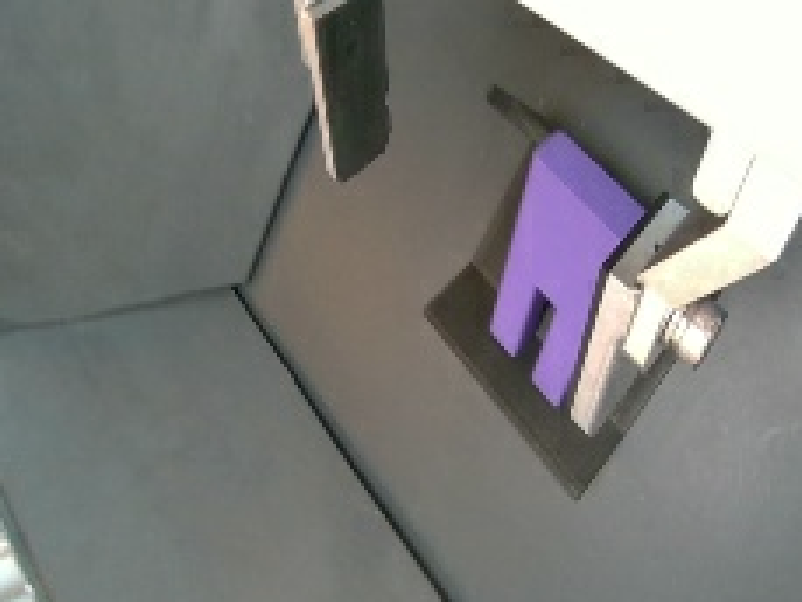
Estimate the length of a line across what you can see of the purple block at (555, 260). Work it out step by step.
Actual size: about 9.8 cm
Endpoints: (514, 356), (596, 166)
Apparent size = sqrt((596 - 514)^2 + (356 - 166)^2) = 207 px
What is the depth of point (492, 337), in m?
0.318
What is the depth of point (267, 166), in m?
0.407
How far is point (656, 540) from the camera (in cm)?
30.4
